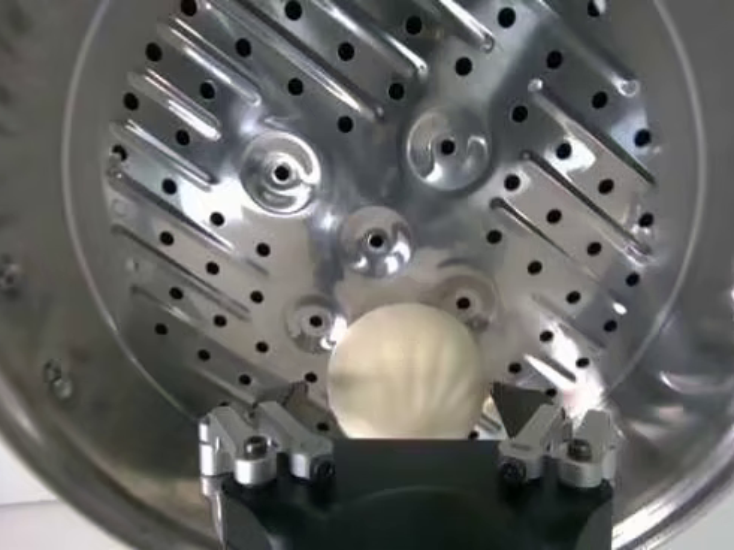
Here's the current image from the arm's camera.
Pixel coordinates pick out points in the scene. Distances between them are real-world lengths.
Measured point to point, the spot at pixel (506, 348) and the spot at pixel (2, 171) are 22.4 centimeters apart.
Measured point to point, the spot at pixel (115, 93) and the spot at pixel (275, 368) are 14.5 centimeters apart.
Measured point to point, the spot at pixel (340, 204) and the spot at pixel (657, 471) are 16.6 centimeters apart.
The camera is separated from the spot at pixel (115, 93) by 20.5 centimeters.
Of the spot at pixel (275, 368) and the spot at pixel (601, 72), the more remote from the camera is the spot at pixel (275, 368).
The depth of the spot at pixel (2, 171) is 18.5 centimeters.
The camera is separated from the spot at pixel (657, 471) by 18.3 centimeters.
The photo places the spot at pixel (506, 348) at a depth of 23.8 centimeters.
